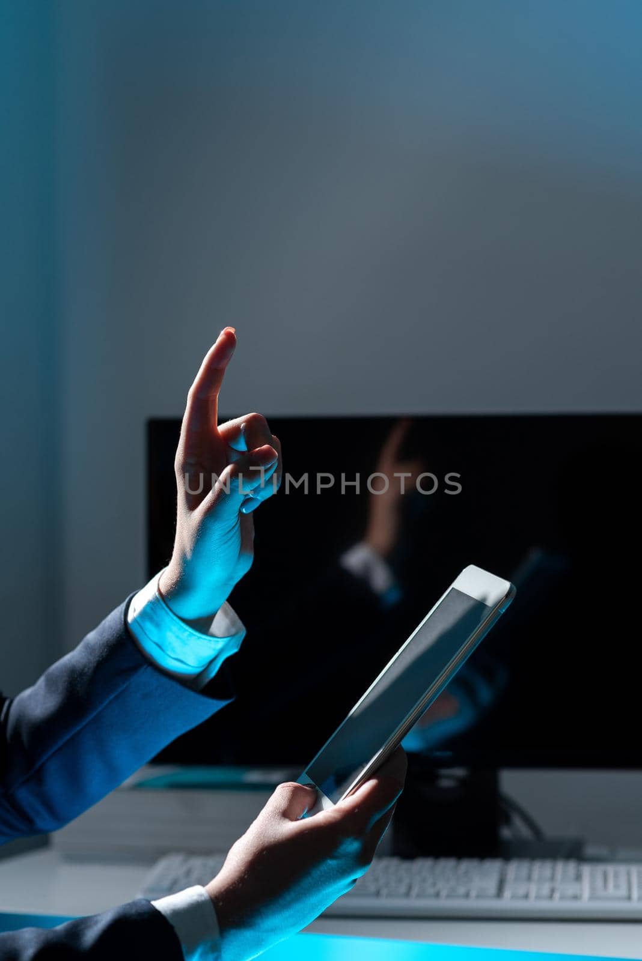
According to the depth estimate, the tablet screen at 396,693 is 93 cm from the camera.
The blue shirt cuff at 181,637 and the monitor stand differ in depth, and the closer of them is the blue shirt cuff.
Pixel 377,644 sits 139 cm from the camera.
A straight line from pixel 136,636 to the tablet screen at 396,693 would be 23 cm long.
